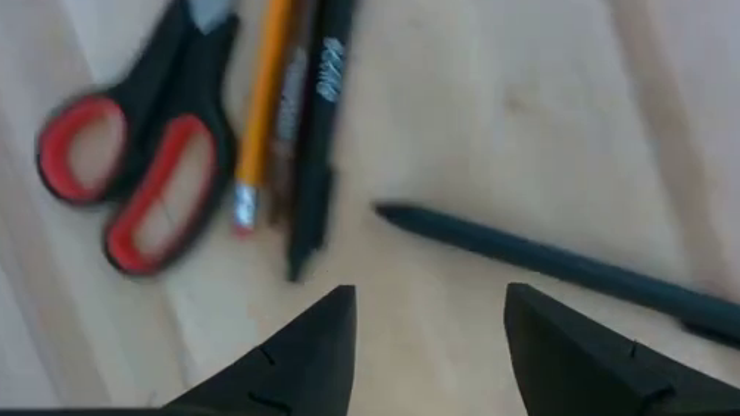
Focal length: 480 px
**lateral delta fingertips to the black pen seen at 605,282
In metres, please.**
right 0.054 meters

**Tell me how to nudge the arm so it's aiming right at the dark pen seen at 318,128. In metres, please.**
left 0.036 meters / up 0.031 meters

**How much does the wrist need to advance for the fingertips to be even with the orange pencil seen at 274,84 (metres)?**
~0.075 meters

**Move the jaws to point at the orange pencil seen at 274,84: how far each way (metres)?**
left 0.052 meters / up 0.045 meters

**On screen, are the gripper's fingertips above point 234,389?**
yes

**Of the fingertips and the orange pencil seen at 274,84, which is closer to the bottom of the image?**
the fingertips

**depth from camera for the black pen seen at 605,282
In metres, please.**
~0.148 meters

